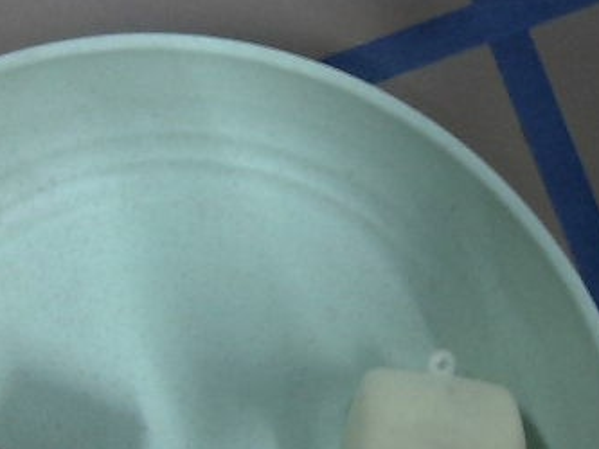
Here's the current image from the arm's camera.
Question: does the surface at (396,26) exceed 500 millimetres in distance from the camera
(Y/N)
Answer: N.

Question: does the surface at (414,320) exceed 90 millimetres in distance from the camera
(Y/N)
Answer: Y.

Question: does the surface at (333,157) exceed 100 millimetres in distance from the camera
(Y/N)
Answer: Y.

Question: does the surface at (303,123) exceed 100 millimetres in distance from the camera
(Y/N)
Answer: Y.

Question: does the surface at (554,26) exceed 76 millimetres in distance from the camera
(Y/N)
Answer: Y.

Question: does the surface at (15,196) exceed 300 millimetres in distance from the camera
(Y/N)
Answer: N.

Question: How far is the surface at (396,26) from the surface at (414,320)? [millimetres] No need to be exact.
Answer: 69 millimetres.

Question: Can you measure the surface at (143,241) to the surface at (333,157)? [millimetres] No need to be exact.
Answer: 48 millimetres.

